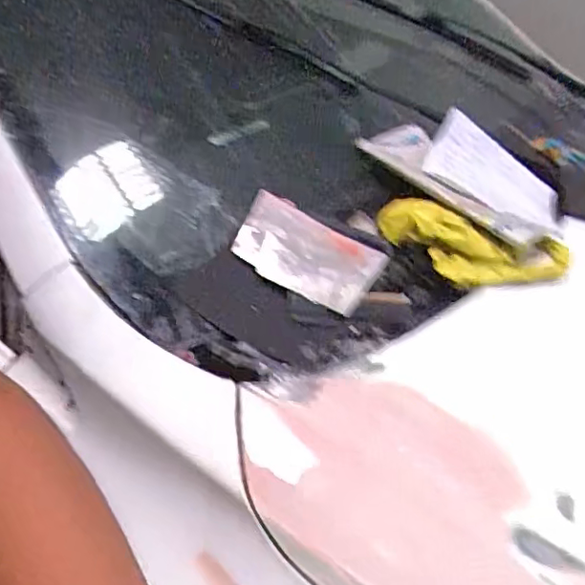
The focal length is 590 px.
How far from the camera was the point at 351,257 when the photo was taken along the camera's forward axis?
0.714 meters

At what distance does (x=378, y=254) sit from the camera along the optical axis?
72.9cm

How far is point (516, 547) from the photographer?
50.9 cm

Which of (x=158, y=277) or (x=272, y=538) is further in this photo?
(x=158, y=277)

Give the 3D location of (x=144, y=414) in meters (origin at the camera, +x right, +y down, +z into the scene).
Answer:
(-0.142, 0.117, 0.562)

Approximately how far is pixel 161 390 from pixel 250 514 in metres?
0.144

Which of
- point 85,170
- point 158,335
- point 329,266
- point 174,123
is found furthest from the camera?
point 85,170

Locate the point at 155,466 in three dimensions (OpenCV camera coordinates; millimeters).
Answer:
(-131, 166, 559)

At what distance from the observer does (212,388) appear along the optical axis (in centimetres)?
56.4

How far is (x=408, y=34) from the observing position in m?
1.253

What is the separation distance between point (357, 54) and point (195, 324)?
1.038 meters

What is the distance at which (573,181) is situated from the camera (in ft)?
3.429

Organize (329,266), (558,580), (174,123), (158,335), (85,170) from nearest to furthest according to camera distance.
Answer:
(558,580) < (158,335) < (329,266) < (174,123) < (85,170)

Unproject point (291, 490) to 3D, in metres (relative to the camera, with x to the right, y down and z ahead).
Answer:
(-0.001, 0.182, 0.538)

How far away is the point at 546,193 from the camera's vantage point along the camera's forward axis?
0.964 m

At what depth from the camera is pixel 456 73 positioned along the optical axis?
1384 millimetres

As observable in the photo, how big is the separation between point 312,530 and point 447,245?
1.301 feet

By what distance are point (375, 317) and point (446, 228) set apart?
158 mm

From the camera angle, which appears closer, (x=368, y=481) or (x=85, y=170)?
(x=368, y=481)

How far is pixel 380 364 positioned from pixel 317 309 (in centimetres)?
10.5

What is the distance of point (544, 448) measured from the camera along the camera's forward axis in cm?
58.1

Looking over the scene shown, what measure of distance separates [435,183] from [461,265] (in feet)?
0.461

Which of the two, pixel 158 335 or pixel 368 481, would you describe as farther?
pixel 158 335
